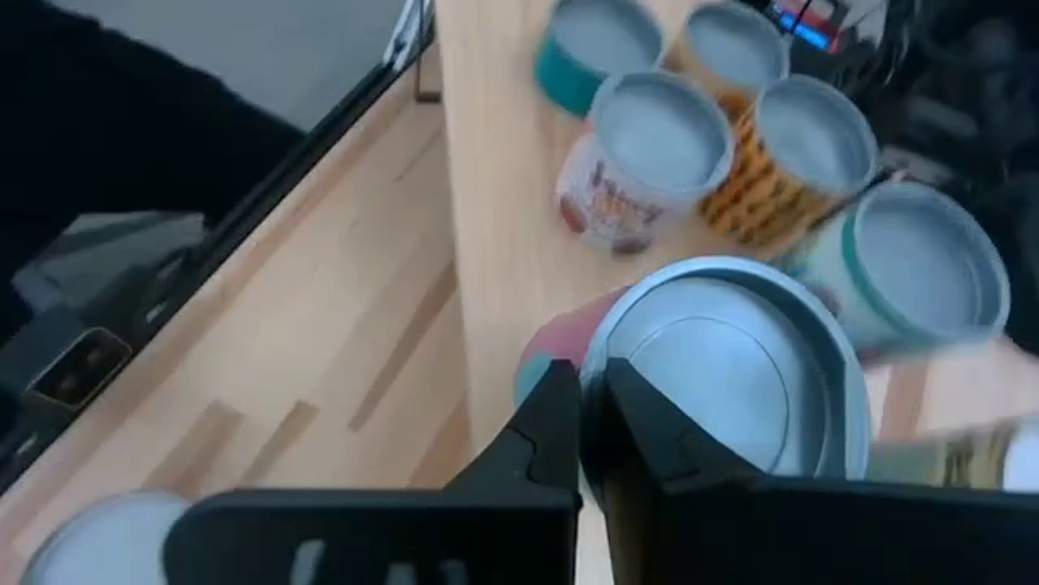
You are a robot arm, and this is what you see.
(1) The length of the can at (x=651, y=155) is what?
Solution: around 80 mm
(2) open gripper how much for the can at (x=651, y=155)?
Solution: around 57 mm
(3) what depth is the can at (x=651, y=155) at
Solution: around 221 mm
